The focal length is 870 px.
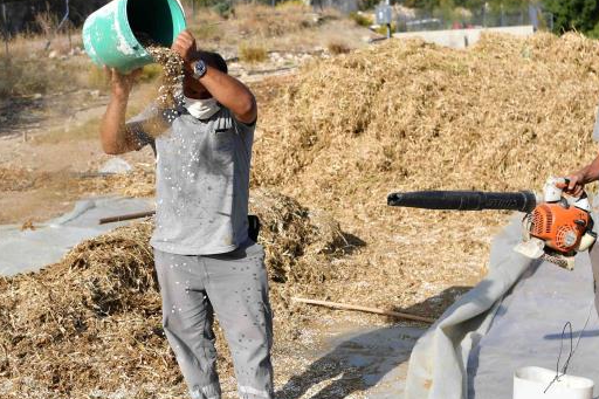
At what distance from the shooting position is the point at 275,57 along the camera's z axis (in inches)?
820

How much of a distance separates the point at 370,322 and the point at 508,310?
0.78m

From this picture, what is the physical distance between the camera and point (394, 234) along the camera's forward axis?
7019 mm

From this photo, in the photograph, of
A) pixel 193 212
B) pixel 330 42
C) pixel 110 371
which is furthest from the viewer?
pixel 330 42

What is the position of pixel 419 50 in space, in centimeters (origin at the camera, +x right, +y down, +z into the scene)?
(135, -168, 975)

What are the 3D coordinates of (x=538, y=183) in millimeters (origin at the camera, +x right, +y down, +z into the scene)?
(2188, -151, 7925)

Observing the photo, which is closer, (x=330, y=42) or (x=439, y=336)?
(x=439, y=336)

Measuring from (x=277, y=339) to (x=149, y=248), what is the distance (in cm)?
99

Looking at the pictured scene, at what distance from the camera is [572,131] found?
26.9 feet

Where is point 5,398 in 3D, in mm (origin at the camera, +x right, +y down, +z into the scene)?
(-1298, 877, 3835)

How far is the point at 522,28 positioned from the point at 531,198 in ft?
70.9

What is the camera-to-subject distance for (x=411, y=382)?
3441mm

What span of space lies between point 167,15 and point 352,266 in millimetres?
3099

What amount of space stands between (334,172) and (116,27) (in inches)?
215

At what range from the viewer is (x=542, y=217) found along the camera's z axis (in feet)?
10.4

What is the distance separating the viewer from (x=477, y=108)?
8.72 m

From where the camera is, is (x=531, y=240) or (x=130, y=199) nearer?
(x=531, y=240)

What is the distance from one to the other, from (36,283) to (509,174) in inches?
191

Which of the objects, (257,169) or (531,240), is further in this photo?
(257,169)

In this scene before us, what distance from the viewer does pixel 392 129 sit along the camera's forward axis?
339 inches

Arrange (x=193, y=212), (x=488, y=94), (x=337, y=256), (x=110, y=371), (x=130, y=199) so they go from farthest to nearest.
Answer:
1. (x=488, y=94)
2. (x=130, y=199)
3. (x=337, y=256)
4. (x=110, y=371)
5. (x=193, y=212)

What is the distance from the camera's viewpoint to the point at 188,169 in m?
3.14

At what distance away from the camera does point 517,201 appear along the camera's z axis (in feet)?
10.6
